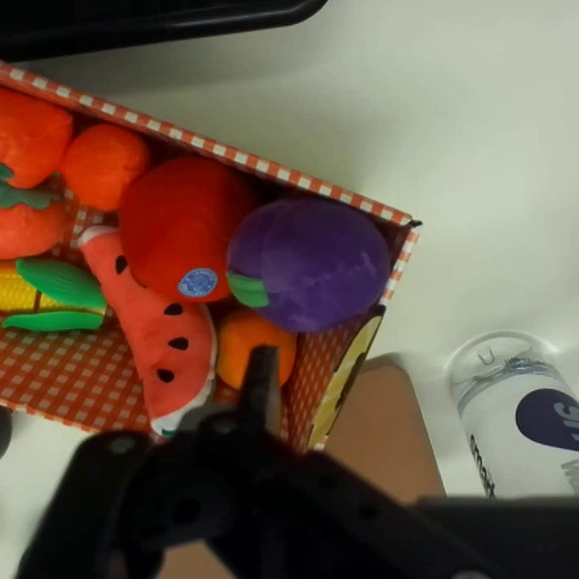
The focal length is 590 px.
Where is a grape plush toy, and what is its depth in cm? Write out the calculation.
Location: (310, 256)
Opposite edges: (227, 265), (390, 265)
Apparent size = 390 - 227 = 163 px
Physical size ≈ 8.0 cm
Distance from the camera = focal length · physical size / apparent size = 590 · 8.0 / 163 = 29.0 cm
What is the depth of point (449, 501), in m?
0.098
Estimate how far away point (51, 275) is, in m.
0.363
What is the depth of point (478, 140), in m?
0.366
